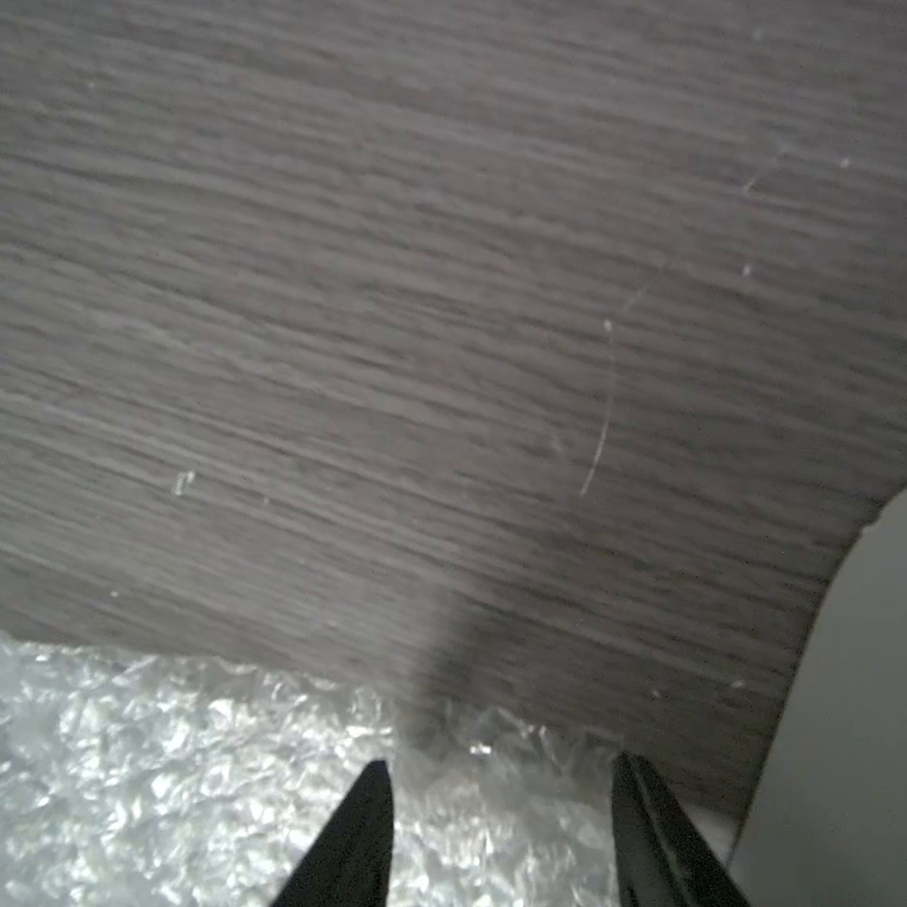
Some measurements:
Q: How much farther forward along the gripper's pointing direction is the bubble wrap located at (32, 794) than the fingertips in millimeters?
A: 14 mm.
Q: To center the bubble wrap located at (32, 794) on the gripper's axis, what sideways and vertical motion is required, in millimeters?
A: Left by 110 mm and down by 24 mm.
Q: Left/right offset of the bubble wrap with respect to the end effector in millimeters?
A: Left by 110 mm.
